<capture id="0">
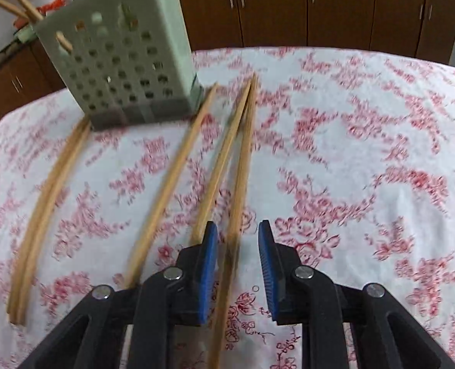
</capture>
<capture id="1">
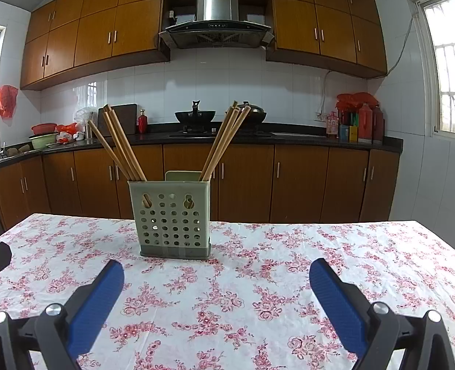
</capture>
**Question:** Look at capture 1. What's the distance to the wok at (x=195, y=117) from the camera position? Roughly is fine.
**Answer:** Around 155 centimetres

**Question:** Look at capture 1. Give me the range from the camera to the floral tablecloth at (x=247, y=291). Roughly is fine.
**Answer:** Around 30 centimetres

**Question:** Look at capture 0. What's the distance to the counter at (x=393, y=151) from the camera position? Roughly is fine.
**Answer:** Around 16 centimetres

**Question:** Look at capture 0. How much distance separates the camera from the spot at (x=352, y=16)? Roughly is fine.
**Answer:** Around 92 centimetres

